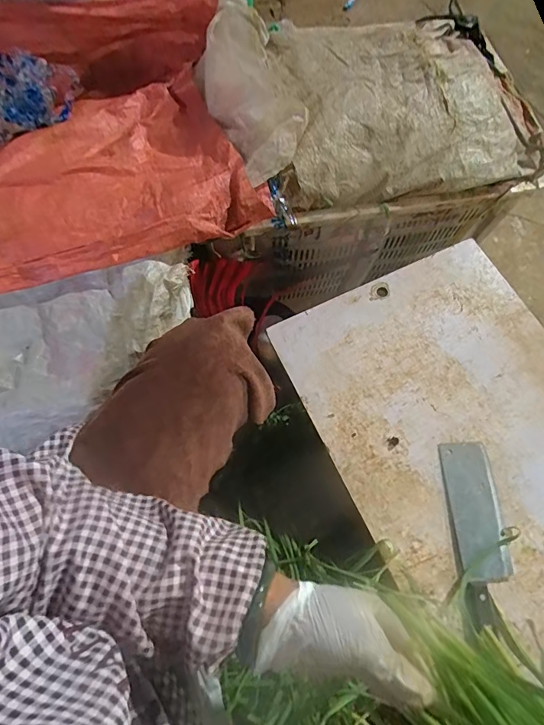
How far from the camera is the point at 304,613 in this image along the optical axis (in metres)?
0.339

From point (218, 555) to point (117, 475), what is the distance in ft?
0.498

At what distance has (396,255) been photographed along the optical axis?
2.925 feet

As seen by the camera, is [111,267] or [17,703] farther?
[111,267]

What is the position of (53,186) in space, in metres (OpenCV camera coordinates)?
(-0.304, -0.246, 0.591)

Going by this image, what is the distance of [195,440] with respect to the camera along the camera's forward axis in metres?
0.467

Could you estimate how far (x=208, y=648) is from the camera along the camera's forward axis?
1.039 feet

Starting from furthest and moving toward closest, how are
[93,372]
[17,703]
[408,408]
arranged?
[408,408], [93,372], [17,703]

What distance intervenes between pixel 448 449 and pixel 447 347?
0.162m

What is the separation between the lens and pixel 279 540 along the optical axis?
65.5 centimetres

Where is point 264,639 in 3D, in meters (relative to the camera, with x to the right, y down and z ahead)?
(-0.005, 0.207, 0.334)

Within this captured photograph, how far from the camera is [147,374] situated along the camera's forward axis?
0.454 m

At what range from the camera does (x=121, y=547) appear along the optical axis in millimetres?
338

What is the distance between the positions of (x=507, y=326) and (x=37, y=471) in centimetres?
67.7

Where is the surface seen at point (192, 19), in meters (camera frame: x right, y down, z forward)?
(-0.143, -0.619, 0.737)

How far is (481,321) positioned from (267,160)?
43.5 cm

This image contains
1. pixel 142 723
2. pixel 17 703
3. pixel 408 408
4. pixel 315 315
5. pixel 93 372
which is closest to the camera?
pixel 17 703

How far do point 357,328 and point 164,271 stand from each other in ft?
1.028

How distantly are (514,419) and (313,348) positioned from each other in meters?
0.320

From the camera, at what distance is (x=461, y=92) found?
0.694 metres

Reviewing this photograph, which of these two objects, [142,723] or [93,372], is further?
[93,372]

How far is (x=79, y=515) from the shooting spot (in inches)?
13.64

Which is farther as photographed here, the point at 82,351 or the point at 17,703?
the point at 82,351
